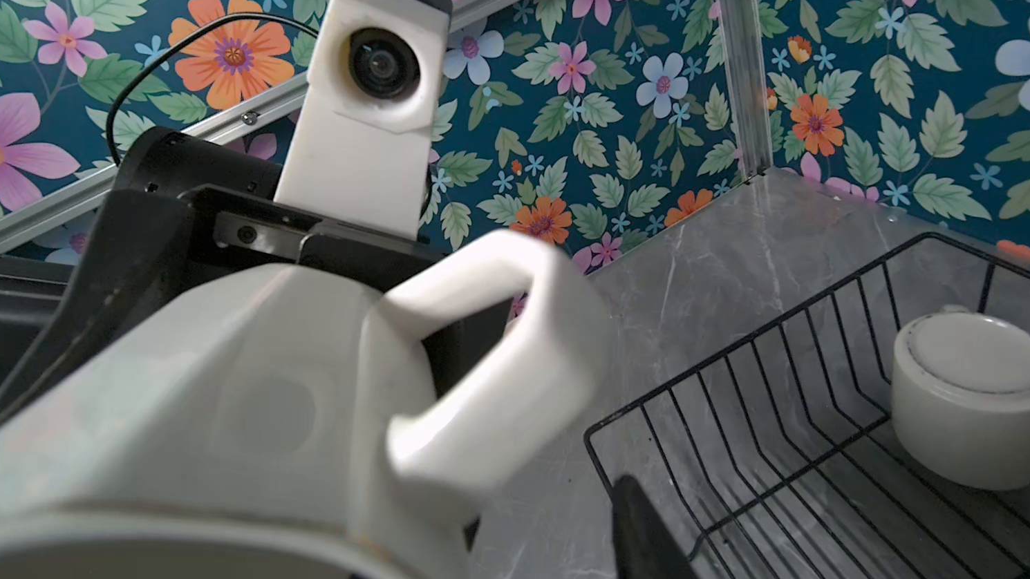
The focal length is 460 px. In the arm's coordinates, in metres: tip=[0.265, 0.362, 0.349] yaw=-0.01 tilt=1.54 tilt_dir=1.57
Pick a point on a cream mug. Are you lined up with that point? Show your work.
Cream mug: pixel (968, 400)
Where the gripper would land, going straight down: below the image
Gap right in the image ≈ 0.219 m
Gap up in the image ≈ 0.146 m
Image right, in the arm's axes = (cos(yaw), sin(yaw)) = (cos(-0.01), sin(-0.01)) = (1.000, -0.010)
Image up, in the arm's axes = (-sin(yaw), cos(yaw)) = (0.010, 1.000)
Move = gap right * image right + gap up * image up = 0.219 * (1.000, -0.010) + 0.146 * (0.010, 1.000) = (0.220, 0.144) m
New position = tip + move = (0.265, 0.362) + (0.220, 0.144) = (0.485, 0.506) m
Length of the move = sqrt(0.220^2 + 0.144^2) = 0.263 m
Lined up (within 0.02 m)? 0.263 >= 0.02, so no
